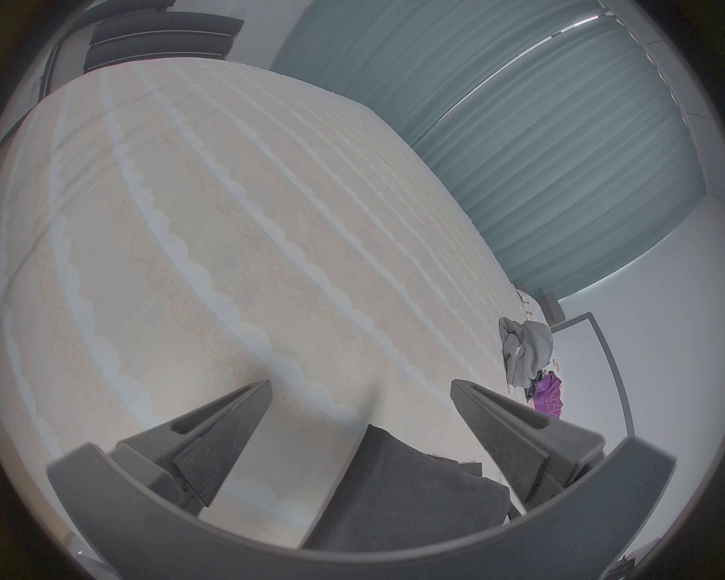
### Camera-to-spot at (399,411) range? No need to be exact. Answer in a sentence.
Its depth is about 16 centimetres.

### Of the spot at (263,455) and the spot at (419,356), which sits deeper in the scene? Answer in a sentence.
It would be the spot at (419,356).

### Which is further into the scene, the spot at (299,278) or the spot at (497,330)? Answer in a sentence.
I think the spot at (497,330).

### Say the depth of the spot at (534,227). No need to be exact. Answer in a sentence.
It's 109 centimetres away.

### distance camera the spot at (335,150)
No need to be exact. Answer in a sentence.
I'd say 31 centimetres.

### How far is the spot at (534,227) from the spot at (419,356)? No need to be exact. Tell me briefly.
approx 157 centimetres

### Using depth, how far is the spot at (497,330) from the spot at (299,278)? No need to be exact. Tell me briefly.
approx 52 centimetres

